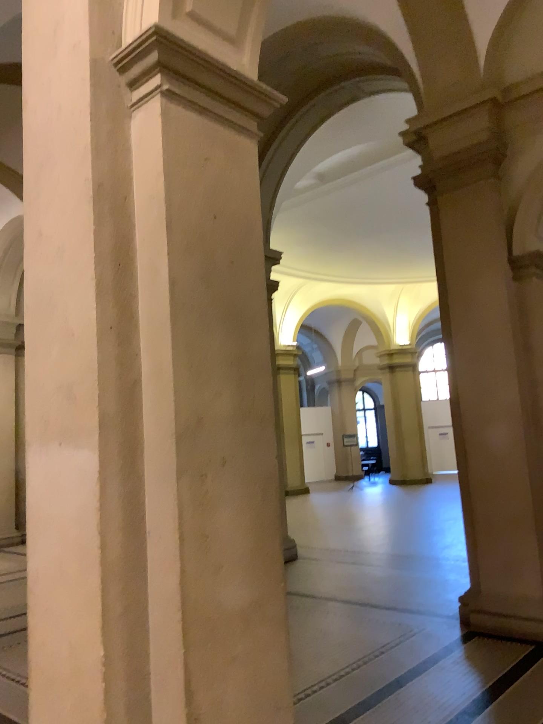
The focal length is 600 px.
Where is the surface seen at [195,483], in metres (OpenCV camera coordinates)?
(-0.26, 0.46, 2.12)

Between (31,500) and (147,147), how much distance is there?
4.62 ft

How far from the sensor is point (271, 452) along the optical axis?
7.87 ft

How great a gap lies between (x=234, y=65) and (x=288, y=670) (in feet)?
8.08

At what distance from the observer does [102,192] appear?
7.33 ft

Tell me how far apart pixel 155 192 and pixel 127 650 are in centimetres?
163

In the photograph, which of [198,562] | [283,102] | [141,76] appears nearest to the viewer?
[198,562]

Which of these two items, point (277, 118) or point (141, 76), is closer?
point (141, 76)

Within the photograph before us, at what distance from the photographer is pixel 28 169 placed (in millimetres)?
2436

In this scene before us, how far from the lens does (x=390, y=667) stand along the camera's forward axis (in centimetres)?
424

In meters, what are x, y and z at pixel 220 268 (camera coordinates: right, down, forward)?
(-0.20, -0.34, 2.37)

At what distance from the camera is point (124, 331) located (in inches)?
85.5

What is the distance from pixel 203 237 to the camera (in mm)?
2311

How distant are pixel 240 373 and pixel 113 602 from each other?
927 millimetres

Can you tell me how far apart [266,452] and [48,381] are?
0.88m

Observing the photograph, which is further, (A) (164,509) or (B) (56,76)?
(B) (56,76)

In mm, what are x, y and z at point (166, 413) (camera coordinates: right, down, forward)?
(-374, 212, 2170)

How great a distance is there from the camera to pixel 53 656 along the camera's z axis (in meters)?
2.19

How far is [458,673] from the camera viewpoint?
410 cm

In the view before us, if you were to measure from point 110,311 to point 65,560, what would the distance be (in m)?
0.92

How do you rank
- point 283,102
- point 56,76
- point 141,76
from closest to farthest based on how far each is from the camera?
1. point 141,76
2. point 56,76
3. point 283,102

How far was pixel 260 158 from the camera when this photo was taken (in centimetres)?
267

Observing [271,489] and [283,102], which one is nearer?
[271,489]
